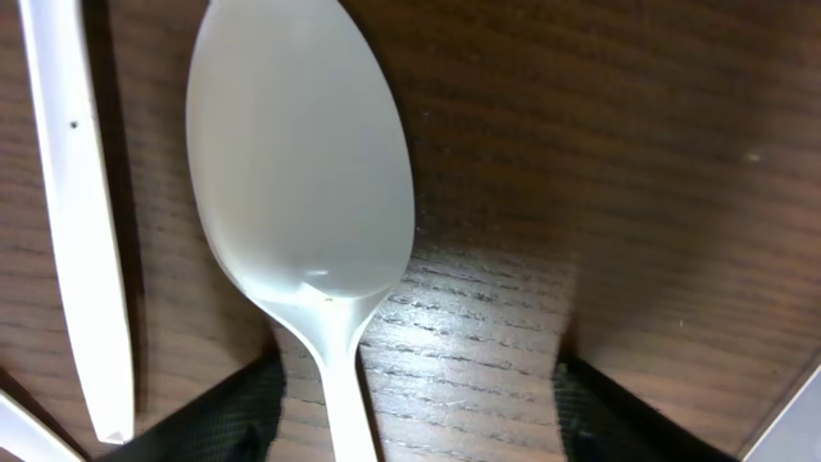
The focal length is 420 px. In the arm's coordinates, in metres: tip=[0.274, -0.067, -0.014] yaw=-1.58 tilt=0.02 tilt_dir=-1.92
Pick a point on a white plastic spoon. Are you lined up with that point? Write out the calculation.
White plastic spoon: at (302, 154)
Going straight down, the gripper lands at: (409, 379)
Offset right in the image ≈ -0.018 m
Offset up in the image ≈ 0.053 m
Image right, in the arm's axes = (cos(yaw), sin(yaw)) = (cos(-1.58), sin(-1.58)) = (-0.009, -1.000)
Image up, in the arm's axes = (-sin(yaw), cos(yaw)) = (1.000, -0.009)
Move = offset right · image right + offset up · image up = -0.018 · (-0.009, -1.000) + 0.053 · (1.000, -0.009) = (0.053, 0.018) m
New position = tip + move = (0.274, -0.067) + (0.053, 0.018) = (0.327, -0.049) m
Length of the move = √(0.053² + 0.018²) = 0.056 m
Lined up (within 0.02 m)? 0.056 ≥ 0.02, so no
